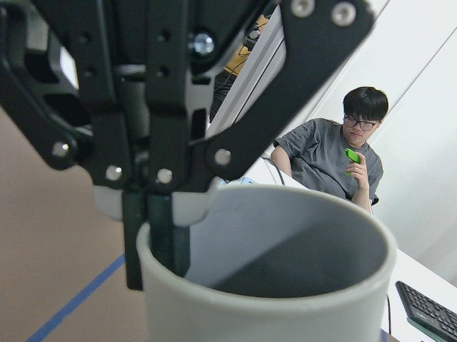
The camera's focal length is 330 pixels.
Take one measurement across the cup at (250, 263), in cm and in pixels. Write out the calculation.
Actual size ≈ 7.5 cm
Edge pixels: (141, 263), (394, 263)
Apparent size = 394 − 141 = 253 px
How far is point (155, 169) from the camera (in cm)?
11.4
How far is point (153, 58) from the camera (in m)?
0.099
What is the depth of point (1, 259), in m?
0.332
